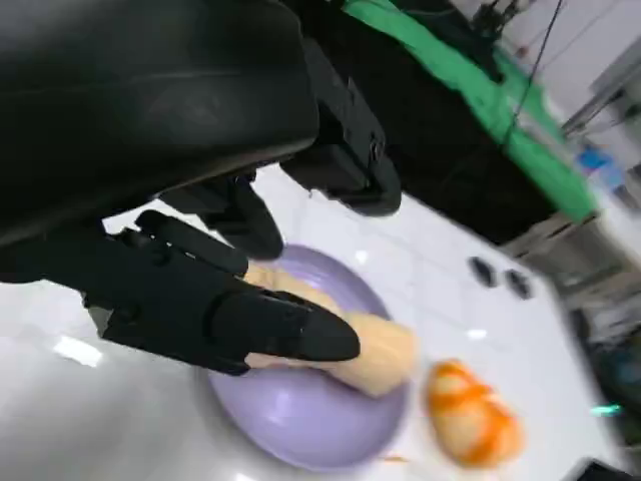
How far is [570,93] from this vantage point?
126.4 cm

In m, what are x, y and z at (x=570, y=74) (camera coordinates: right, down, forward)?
(0.774, -0.532, 1.234)

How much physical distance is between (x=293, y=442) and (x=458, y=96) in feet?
2.253

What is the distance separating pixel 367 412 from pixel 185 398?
144 millimetres

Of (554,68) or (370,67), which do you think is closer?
(370,67)

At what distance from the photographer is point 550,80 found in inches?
48.86

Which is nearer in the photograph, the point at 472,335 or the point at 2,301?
the point at 2,301

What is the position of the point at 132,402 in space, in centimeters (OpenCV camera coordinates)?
(-12.4, 10.4, 25.2)

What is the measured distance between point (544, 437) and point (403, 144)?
0.581 m

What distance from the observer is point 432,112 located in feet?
2.532

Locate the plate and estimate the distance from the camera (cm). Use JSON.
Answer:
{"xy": [300, 430], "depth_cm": 29.0}

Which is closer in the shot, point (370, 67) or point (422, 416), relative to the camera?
point (422, 416)

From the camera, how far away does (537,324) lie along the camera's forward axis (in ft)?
1.819

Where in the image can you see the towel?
[377, 351]

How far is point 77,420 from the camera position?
0.232m

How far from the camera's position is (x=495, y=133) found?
764mm

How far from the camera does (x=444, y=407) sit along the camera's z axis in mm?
354

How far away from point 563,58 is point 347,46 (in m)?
0.844

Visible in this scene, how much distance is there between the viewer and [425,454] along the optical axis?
0.335 metres
